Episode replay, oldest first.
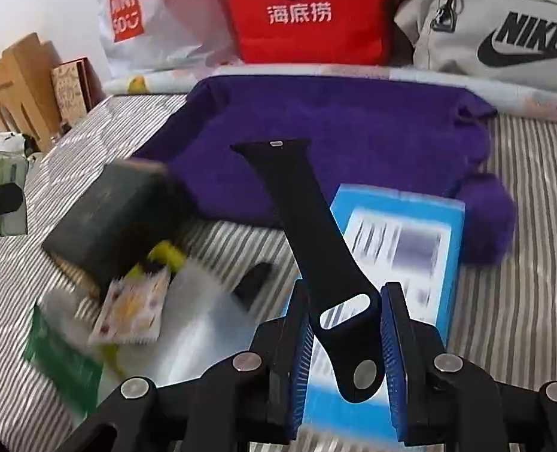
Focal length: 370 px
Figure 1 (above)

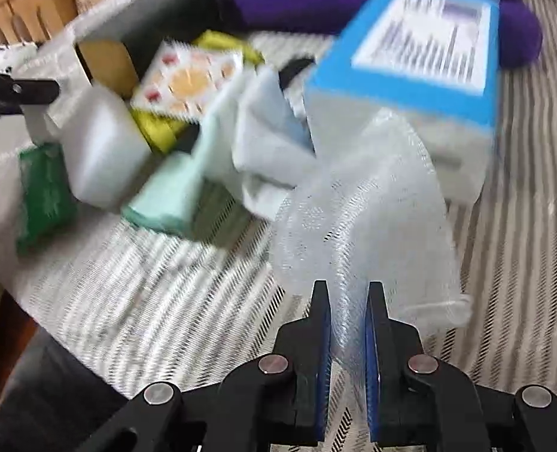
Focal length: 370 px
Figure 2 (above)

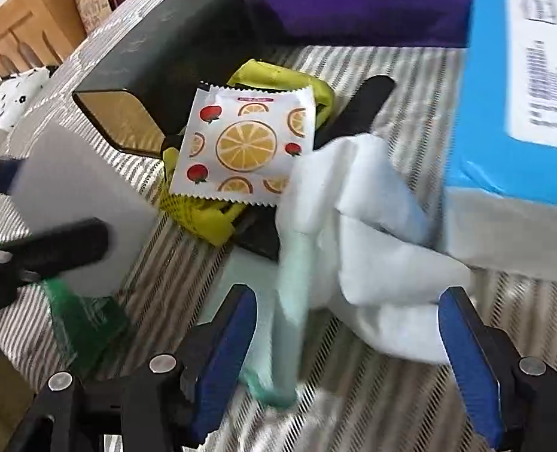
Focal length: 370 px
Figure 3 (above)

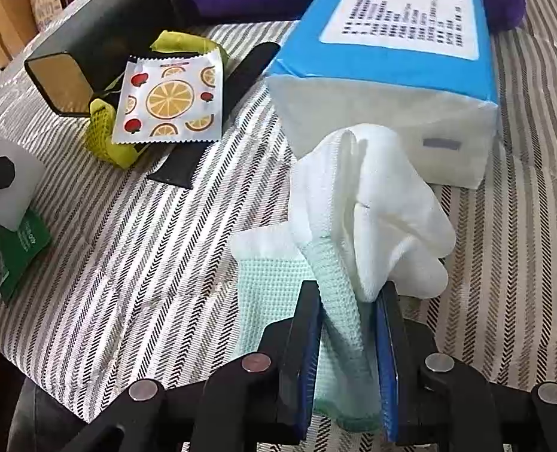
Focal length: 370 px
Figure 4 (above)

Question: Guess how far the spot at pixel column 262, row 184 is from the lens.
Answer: approx. 180 millimeters

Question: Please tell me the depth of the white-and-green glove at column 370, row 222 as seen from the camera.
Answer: approx. 106 millimeters

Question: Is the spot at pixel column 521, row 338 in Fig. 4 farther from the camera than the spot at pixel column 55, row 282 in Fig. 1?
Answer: no

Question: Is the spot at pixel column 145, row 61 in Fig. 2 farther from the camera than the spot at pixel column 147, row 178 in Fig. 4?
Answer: yes

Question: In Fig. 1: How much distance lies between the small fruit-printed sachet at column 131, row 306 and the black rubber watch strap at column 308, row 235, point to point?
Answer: approx. 172 millimeters

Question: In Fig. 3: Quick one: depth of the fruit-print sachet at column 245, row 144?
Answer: approx. 170 millimeters

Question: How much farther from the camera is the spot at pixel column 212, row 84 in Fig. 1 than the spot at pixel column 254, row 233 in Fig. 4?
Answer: 307 millimeters

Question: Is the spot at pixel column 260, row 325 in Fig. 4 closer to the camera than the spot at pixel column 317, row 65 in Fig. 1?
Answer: yes

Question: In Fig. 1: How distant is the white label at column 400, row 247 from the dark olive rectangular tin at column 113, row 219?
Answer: approx. 216 millimeters

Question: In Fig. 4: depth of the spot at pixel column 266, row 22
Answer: approx. 266 millimeters

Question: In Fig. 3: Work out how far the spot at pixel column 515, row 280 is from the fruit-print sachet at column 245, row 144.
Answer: approx. 134 millimeters

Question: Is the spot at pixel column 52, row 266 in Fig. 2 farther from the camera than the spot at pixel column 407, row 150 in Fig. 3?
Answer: yes

